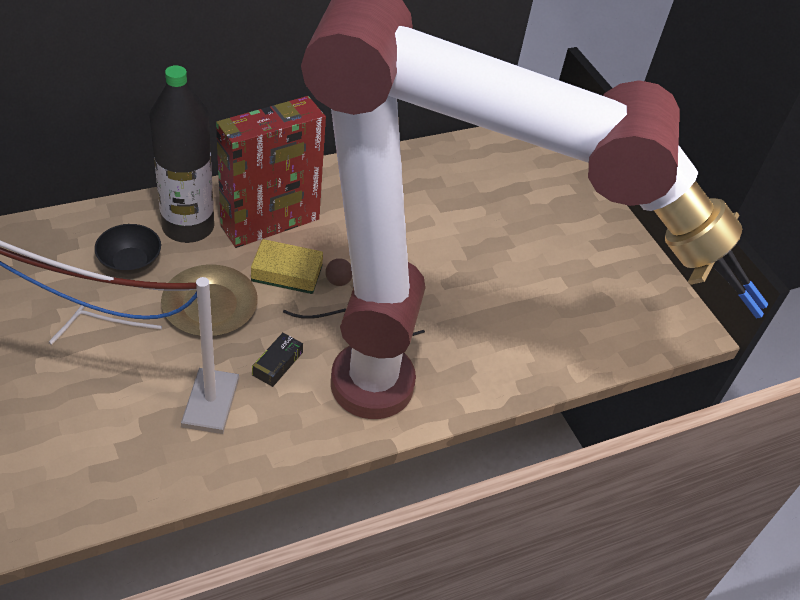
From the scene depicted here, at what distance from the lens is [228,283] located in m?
1.527

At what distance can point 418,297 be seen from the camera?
1.288 meters

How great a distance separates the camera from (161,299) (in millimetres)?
1481

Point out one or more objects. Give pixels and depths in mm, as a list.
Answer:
- ball [339, 272]: 1526 mm
- bowl [128, 248]: 1558 mm

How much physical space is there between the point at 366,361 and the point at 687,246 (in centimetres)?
47.5

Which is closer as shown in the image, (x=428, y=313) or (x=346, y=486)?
(x=428, y=313)

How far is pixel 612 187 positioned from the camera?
41.51 inches

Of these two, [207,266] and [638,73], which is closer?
[207,266]

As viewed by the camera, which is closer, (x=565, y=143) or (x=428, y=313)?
(x=565, y=143)

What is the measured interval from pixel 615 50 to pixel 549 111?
7.851 ft

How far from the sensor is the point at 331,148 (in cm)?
202.8

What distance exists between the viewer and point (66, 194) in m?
1.840

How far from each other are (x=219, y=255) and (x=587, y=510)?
0.731m

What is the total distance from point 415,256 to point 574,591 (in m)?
0.601

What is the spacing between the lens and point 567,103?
101.4 cm

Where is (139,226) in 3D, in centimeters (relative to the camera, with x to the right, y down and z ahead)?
(-42.7, -12.0, 155.2)

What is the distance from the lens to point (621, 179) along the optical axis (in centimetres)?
104.4

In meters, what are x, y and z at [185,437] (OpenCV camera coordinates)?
(-0.303, 0.194, 1.339)
